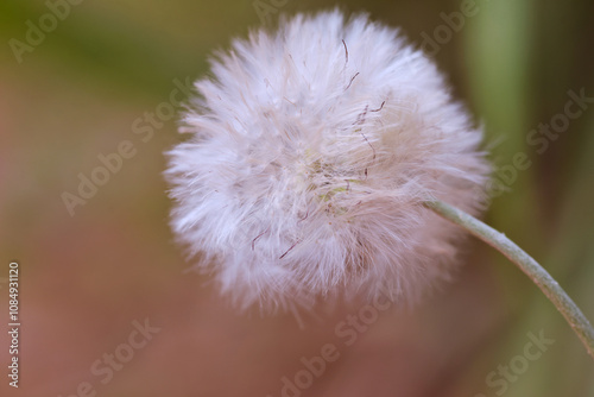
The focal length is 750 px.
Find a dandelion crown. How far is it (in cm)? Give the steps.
Location: (323, 165)
Opposite edges: (174, 208), (478, 130)
Span in pixels = √((478 − 174)² + (208 − 130)²) = 314 px
True span ≈ 3.2 cm
Depth = focal length × true span / span in pixels = 750 × 3.2 / 314 = 7.6 cm
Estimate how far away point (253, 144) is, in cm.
7.6
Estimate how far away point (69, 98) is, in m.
0.111
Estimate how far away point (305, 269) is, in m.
0.076
